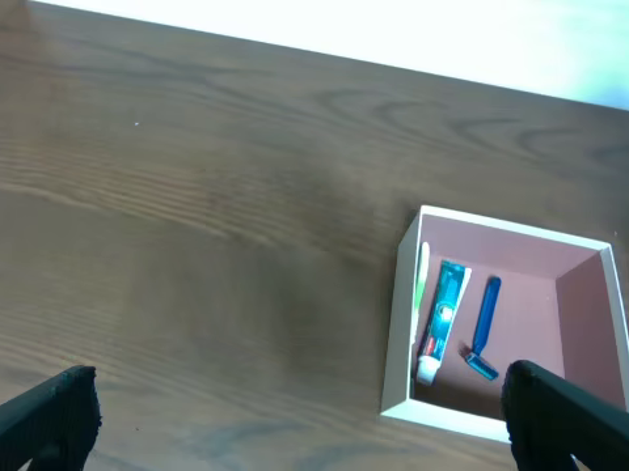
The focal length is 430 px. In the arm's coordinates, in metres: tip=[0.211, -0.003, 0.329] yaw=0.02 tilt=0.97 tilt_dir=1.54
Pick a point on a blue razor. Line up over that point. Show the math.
Blue razor: pixel (480, 365)
Spot straight below the gripper: (261, 453)
Offset right in the image ≈ 0.220 m
Offset up in the image ≈ 0.081 m
Image right, in the arm's axes = (cos(yaw), sin(yaw)) = (cos(0.02), sin(0.02)) = (1.000, 0.020)
Image up, in the arm's axes = (-sin(yaw), cos(yaw)) = (-0.020, 1.000)
Move = offset right × image right + offset up × image up = 0.220 × (1.000, 0.020) + 0.081 × (-0.020, 1.000) = (0.218, 0.085) m
New position = tip + move = (0.211, -0.003) + (0.218, 0.085) = (0.429, 0.082) m
Length of the move = √(0.218² + 0.085²) = 0.234 m
Lined up before moving (within 0.02 m)? 0.234 ≥ 0.02, so no
